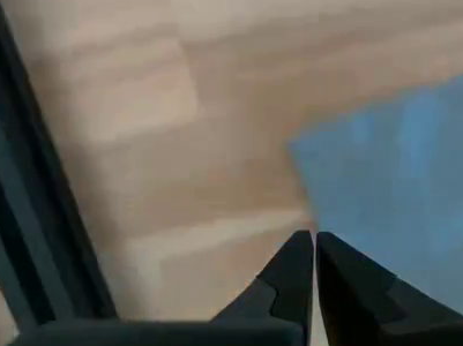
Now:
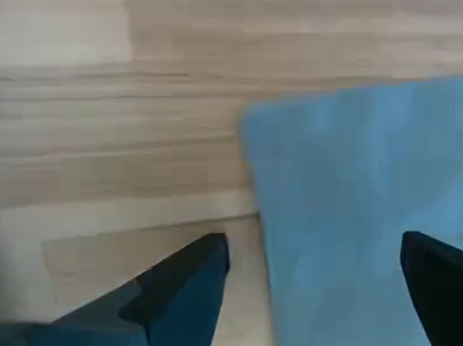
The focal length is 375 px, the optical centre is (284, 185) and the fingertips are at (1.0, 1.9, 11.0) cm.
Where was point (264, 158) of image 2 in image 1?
[315, 176]
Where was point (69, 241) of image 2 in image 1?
[178, 256]
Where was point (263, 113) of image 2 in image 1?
[306, 137]
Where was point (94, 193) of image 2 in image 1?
[191, 218]
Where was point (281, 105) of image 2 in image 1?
[320, 127]
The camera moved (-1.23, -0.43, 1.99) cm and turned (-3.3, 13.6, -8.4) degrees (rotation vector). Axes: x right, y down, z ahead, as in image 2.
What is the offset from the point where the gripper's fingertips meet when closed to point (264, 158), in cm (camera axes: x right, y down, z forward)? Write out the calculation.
In image 1: (315, 176)
Lens distortion: small
Without the rotation = (315, 176) rotated by (3.3, -13.6, 8.4) degrees = (228, 152)
Disparity in x = 228 - 264 = -36 px
Pixels from centre = 228 - 284 = -56 px
Depth = (focal length * move right - pixels from centre * move ahead) / disparity = (375 * (-1.23) - (-56) * 1.99) / (-36) = (-461.25 - (-111.44)) / (-36) = -349.81 / (-36) = 9.7 cm
Right of the camera = (x - centre x) * depth / focal length = (264 - 284) * 9.7 / 375 = -0.5 cm
Down from the camera = (y - centre y) * depth / focal length = (158 - 185) * 9.7 / 375 = -0.7 cm
Offset = (right, down, depth) - fingertips = (-0.5, -0.7, 9.7) - (1.0, 1.9, 11.0) = (-1.5, -2.6, -1.3) cm
Would closing now pinch that exact spot? no
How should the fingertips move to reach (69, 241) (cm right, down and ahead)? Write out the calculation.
In image 1: (178, 256)
Lens distortion: small
Without the rotation = (178, 256) rotated by (3.3, -13.6, 8.4) degrees = (66, 215)
Disparity in y = 215 - 241 = -26 px
Pixels from centre = 215 - 185 = 30 px
Depth = (focal length * move down - pixels from centre * move ahead) / disparity = (375 * (-0.43) - 30 * 1.99) / (-26) = (-161.25 - 59.7) / (-26) = -220.95 / (-26) = 8.5 cm
Right of the camera = (x - centre x) * depth / focal length = (69 - 284) * 8.5 / 375 = -4.9 cm
Down from the camera = (y - centre y) * depth / focal length = (241 - 185) * 8.5 / 375 = 1.3 cm
Offset = (right, down, depth) - fingertips = (-4.9, 1.3, 8.5) - (1.0, 1.9, 11.0) = (-5.9, -0.6, -2.5) cm
Would closing now pinch that exact spot? no
